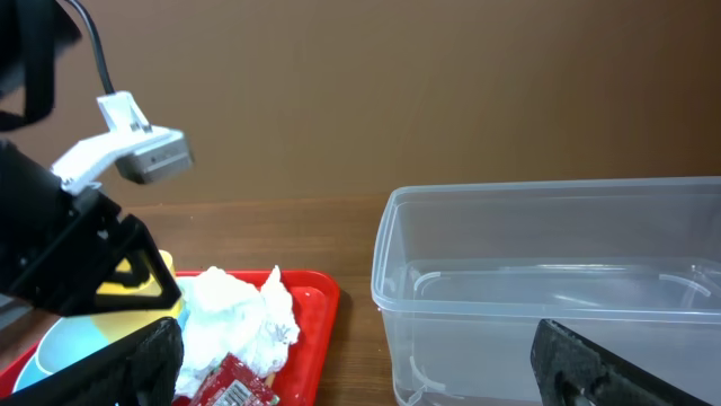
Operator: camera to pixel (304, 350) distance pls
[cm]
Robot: 33.2cm
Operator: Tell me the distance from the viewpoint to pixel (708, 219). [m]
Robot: 0.336m
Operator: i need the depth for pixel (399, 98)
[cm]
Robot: 55.5cm
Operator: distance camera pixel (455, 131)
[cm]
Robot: 56.7cm
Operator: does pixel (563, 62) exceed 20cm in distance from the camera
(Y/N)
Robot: Y
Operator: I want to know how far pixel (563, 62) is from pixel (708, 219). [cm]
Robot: 26.9cm
